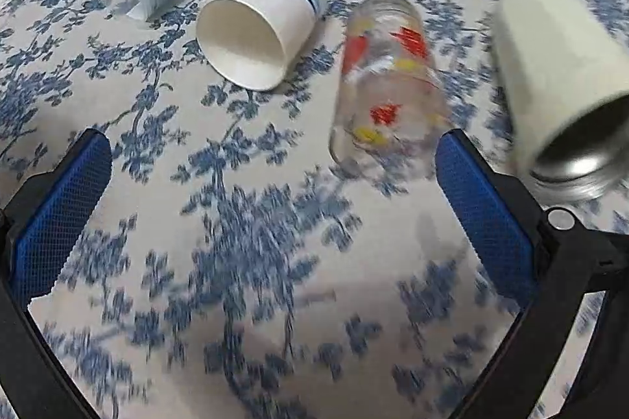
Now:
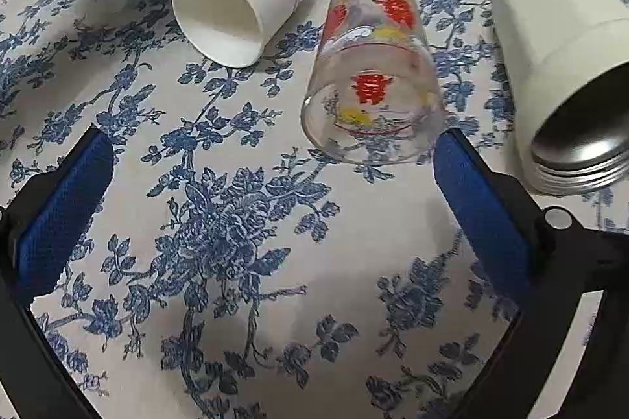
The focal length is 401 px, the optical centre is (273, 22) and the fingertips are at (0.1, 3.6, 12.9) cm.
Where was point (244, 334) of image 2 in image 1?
[281, 337]
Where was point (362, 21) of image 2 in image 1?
[380, 52]
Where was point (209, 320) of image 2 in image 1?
[248, 326]
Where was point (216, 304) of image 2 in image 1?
[253, 311]
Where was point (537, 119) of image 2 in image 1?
[534, 142]
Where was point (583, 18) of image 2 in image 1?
[576, 54]
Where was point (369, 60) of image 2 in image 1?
[386, 88]
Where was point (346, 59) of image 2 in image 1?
[366, 88]
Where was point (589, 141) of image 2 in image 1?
[579, 157]
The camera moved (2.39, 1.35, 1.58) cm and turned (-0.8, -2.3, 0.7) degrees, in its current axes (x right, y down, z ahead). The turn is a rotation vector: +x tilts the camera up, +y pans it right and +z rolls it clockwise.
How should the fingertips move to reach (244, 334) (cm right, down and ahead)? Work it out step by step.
In image 1: (281, 337)
Lens distortion: too large to triangulate
Depth by eye ≈ 13.0 cm
Right of the camera ≈ -1.2 cm
Down from the camera ≈ 13.1 cm
Offset = (right, down, depth) − fingertips = (-1.2, 13.1, 13.0) − (0.1, 3.6, 12.9) = (-1.3, 9.5, 0.1) cm
Is that point where the fingertips would close? no
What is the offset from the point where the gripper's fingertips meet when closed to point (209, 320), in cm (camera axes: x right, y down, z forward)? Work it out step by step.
In image 1: (248, 326)
Lens distortion: too large to triangulate
Depth by eye ≈ 13.6 cm
Right of the camera ≈ -2.7 cm
Down from the camera ≈ 12.8 cm
Offset = (right, down, depth) − fingertips = (-2.7, 12.8, 13.6) − (0.1, 3.6, 12.9) = (-2.8, 9.2, 0.7) cm
Is that point where the fingertips would close? no
